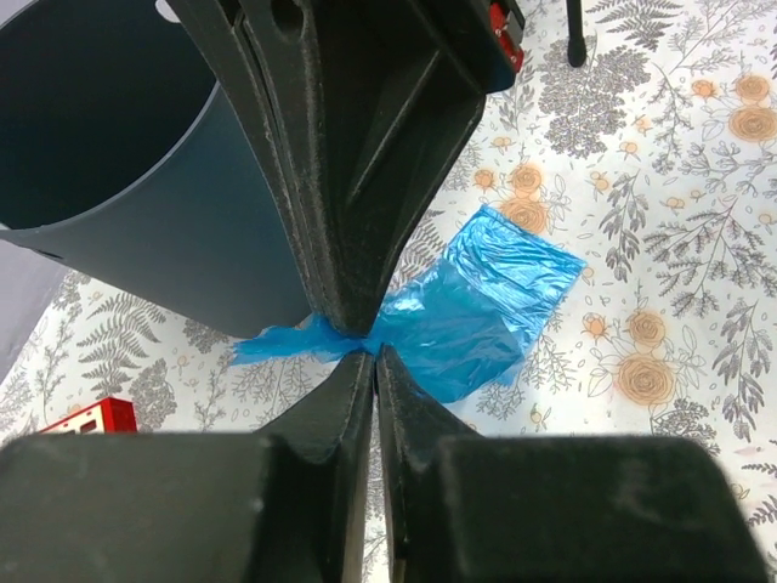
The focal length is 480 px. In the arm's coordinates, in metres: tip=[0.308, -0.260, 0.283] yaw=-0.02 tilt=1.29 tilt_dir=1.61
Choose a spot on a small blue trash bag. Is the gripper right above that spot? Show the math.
Small blue trash bag: pixel (508, 294)
Spot straight below the gripper: (374, 353)
Gap right in the picture ≈ 0.058 m
Gap up in the picture ≈ 0.122 m
Picture right, in the arm's axes = (cos(yaw), sin(yaw)) = (cos(-0.02), sin(-0.02)) = (1.000, -0.020)
Picture up, in the arm's axes = (-sin(yaw), cos(yaw)) = (0.020, 1.000)
Move = gap right · picture right + gap up · picture up = 0.058 · (1.000, -0.020) + 0.122 · (0.020, 1.000) = (0.060, 0.121) m
New position = tip + move = (0.308, -0.260) + (0.060, 0.121) = (0.368, -0.139) m
Length of the move = √(0.060² + 0.121²) = 0.135 m
Lined up (within 0.02 m)? 0.135 ≥ 0.02, so no
